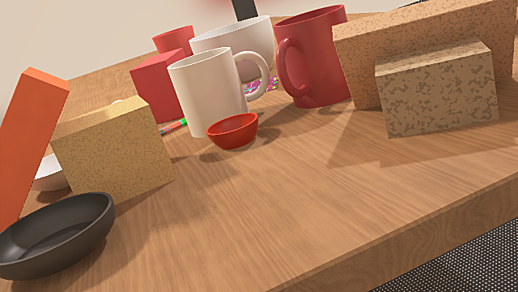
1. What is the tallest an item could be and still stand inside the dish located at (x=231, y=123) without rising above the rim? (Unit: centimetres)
1.7 centimeters
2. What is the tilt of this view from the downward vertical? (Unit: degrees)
71°
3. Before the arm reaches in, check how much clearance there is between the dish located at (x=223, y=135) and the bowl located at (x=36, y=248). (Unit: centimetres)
12.4 centimeters
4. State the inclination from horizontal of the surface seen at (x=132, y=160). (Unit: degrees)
90°
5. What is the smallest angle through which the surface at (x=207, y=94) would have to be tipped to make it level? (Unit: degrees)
90°
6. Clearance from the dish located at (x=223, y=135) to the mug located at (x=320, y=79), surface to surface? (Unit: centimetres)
3.9 centimeters
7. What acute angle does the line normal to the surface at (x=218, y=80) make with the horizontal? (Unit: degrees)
0°
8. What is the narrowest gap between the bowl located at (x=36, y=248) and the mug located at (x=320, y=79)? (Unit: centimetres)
20.7 centimeters
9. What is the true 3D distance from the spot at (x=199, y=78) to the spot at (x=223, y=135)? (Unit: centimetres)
8.7 centimeters
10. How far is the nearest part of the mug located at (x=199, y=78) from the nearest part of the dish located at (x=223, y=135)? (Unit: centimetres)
1.9 centimeters
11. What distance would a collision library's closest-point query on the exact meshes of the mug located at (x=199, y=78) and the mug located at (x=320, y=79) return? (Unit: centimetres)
2.1 centimeters
